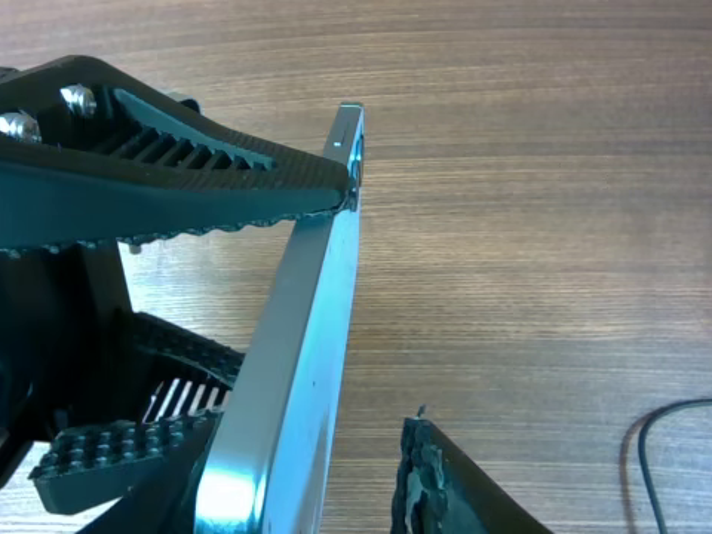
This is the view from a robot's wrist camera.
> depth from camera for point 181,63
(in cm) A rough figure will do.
45 cm
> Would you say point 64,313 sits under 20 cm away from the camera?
yes
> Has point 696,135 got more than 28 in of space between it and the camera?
no
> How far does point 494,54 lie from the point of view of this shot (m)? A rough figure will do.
0.45 m
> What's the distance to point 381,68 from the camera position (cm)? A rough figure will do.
44 cm
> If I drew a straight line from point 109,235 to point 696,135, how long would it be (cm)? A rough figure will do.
48 cm
